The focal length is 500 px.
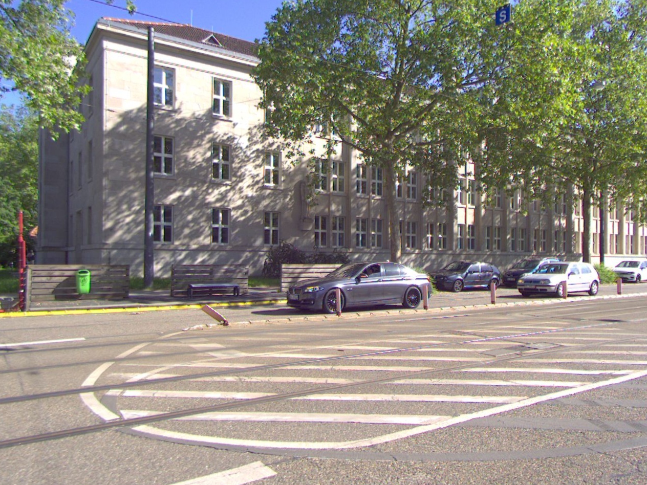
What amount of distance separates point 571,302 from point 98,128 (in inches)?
885

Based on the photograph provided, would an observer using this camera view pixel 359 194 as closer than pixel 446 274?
No

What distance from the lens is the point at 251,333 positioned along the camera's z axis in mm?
9844

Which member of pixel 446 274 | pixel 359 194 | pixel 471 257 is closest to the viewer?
pixel 446 274

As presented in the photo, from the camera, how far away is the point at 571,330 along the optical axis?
406 inches

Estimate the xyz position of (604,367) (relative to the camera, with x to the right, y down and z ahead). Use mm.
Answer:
(3870, 1655, 6888)

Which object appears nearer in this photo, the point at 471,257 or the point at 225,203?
the point at 225,203

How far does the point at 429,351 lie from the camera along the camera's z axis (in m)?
8.09

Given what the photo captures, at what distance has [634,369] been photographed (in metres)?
6.69

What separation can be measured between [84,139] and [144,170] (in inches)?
395

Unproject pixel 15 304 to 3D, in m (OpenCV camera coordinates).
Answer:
(-8.83, 1.72, 14.48)

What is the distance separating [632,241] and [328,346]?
192 feet

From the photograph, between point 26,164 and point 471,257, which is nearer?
point 471,257

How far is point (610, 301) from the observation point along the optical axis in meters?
16.4

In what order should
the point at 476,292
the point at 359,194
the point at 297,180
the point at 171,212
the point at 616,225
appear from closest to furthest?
the point at 476,292, the point at 171,212, the point at 297,180, the point at 359,194, the point at 616,225

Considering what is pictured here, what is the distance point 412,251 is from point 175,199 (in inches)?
690

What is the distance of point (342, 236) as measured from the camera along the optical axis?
3374 cm

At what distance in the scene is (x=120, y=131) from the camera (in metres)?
25.5

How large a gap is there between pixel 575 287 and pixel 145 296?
56.1 ft

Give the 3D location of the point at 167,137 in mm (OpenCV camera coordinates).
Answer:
(-8688, -5581, 28156)

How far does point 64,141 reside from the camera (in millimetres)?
35079

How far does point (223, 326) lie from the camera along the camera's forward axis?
10826 mm

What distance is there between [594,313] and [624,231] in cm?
4949
